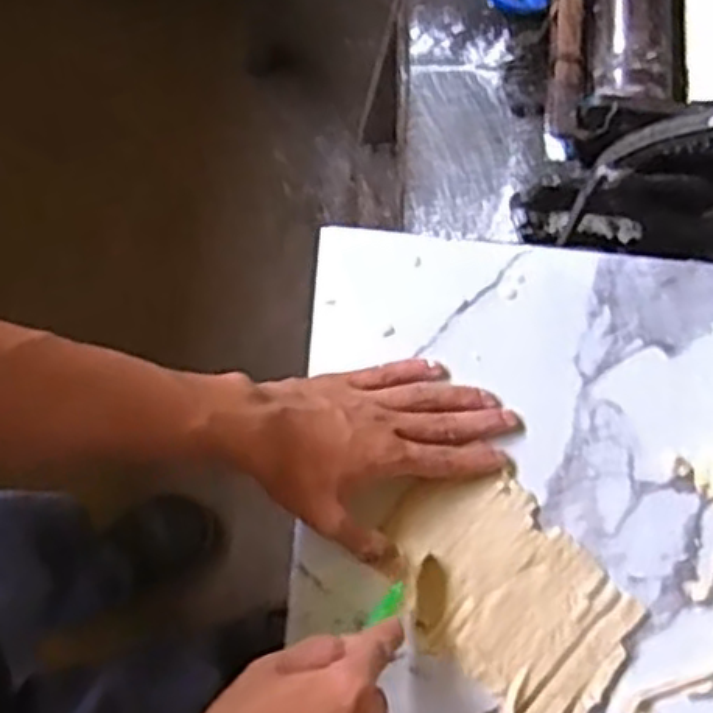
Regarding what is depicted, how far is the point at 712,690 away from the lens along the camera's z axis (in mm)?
629

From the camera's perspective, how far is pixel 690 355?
26.30 inches

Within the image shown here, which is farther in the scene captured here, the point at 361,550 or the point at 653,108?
the point at 653,108

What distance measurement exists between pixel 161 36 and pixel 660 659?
4.714ft

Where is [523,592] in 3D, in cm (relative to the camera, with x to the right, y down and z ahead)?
(10.1, 14.1, 62.2)

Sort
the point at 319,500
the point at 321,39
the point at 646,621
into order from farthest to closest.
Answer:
the point at 321,39
the point at 646,621
the point at 319,500

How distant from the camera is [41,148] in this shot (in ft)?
5.76

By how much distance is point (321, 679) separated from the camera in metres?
0.49

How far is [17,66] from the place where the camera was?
5.533ft

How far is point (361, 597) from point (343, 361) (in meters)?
0.14

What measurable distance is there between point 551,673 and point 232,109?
1333mm

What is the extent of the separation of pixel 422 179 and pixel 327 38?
2.760ft

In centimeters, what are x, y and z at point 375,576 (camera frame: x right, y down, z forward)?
(1.0, 13.2, 61.2)

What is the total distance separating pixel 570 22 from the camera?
69.9 centimetres

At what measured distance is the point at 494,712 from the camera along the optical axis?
611 millimetres

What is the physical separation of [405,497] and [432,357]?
0.09 meters

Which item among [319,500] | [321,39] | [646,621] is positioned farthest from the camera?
[321,39]

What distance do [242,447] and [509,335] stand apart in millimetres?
218

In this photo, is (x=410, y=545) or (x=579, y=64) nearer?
(x=410, y=545)

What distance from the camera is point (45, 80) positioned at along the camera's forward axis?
1.71m

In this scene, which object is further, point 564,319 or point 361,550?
point 564,319

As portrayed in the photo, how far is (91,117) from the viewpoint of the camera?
175.9cm

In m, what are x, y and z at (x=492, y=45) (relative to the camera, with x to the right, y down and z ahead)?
(0.136, -0.310, 0.933)
